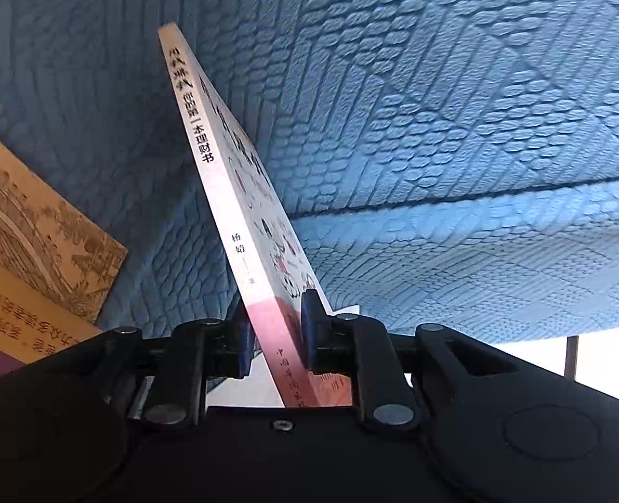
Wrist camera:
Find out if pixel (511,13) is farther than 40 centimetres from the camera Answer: nope
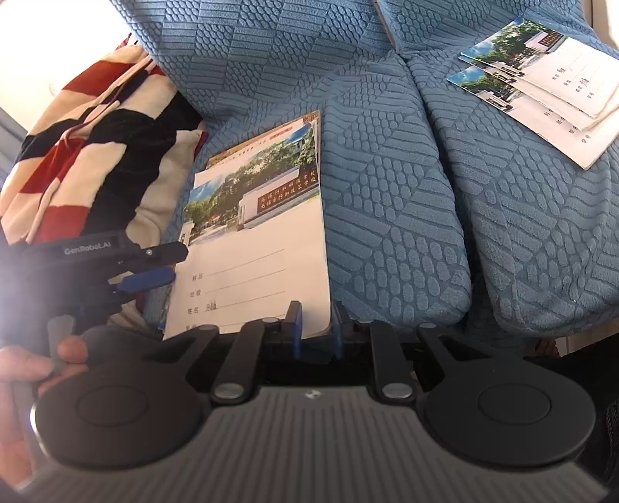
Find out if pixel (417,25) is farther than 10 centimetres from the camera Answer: yep
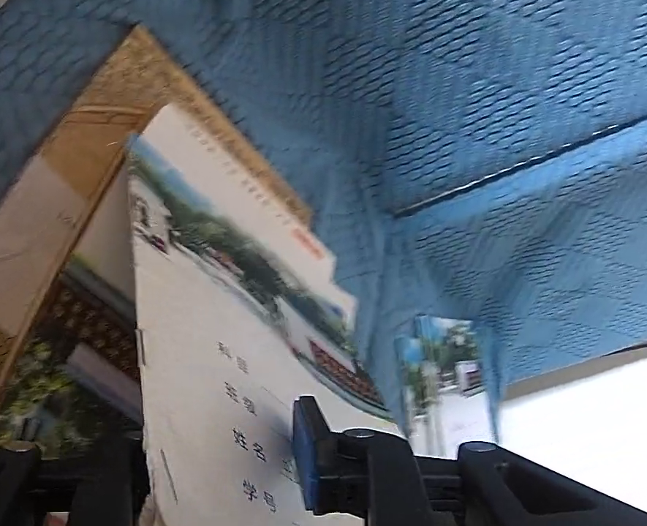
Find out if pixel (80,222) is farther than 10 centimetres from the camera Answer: yep
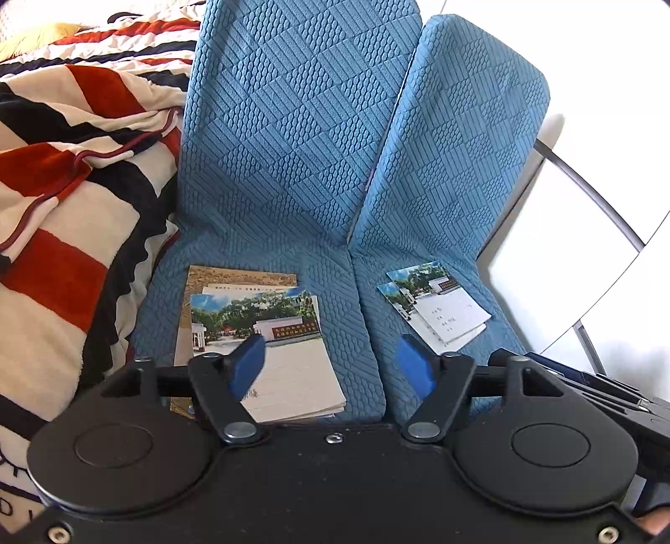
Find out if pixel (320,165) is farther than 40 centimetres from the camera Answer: yep
